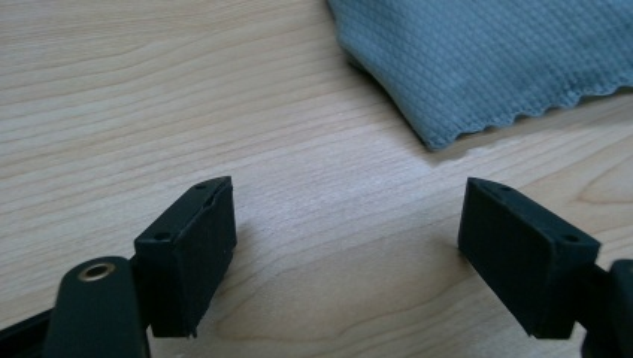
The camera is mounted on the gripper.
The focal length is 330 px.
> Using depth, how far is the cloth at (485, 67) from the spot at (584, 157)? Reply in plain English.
roughly 0.05 m
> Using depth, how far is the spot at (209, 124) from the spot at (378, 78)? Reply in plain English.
roughly 0.07 m
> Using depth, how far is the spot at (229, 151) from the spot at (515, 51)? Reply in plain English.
roughly 0.11 m
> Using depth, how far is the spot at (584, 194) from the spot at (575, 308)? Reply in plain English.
roughly 0.07 m
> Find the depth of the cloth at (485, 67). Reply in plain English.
Maybe 0.12 m.
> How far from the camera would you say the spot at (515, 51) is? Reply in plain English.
The spot at (515, 51) sits about 0.12 m away.
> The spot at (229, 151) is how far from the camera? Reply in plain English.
About 0.12 m.
